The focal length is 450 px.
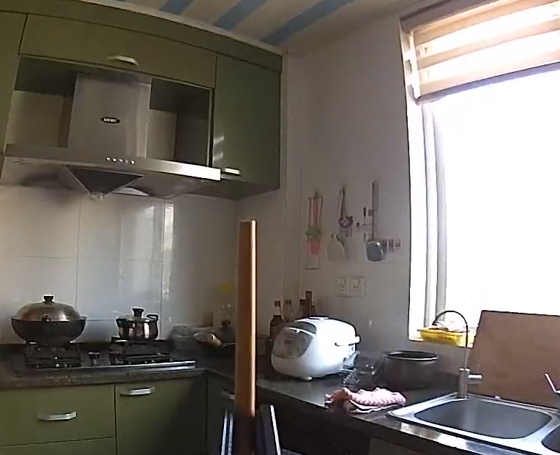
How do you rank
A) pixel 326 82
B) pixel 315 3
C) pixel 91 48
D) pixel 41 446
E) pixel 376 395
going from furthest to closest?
pixel 326 82 > pixel 315 3 > pixel 91 48 > pixel 41 446 > pixel 376 395

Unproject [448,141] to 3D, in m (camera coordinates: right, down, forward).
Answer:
(0.694, -0.373, 1.762)

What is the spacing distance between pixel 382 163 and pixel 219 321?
1105 millimetres

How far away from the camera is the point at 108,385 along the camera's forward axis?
1.499m

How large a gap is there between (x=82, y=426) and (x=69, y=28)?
1643 millimetres

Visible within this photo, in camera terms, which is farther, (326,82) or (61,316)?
(326,82)

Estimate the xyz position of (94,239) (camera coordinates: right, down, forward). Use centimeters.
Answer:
(-88.9, 3.6, 205.4)

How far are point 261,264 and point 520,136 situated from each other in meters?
1.426

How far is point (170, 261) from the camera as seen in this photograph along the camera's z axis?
7.516 feet

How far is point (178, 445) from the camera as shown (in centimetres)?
163.3

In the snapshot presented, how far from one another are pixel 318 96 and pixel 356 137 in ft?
1.232

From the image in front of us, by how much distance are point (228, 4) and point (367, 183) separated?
103.5 cm

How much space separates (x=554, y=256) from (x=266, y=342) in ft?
4.185

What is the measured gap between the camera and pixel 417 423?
101.6 centimetres

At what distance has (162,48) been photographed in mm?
1942

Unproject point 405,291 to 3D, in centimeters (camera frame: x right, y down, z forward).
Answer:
(49.2, 23.7, 171.1)

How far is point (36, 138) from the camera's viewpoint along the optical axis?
74.34 inches

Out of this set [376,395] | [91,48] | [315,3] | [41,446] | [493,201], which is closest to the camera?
[376,395]

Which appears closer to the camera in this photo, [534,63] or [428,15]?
[534,63]

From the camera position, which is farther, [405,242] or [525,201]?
[405,242]

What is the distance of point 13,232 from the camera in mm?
1814

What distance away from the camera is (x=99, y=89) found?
6.028 ft

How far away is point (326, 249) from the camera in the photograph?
6.772ft
